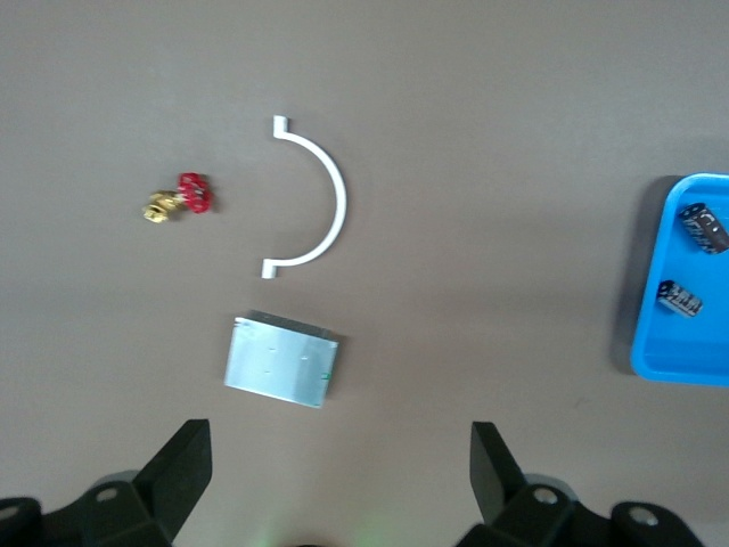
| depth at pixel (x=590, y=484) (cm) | 64.2 |
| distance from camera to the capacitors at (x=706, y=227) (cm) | 52.1 |
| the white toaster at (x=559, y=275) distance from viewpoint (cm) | white toaster not visible |
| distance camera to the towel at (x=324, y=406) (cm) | not visible |
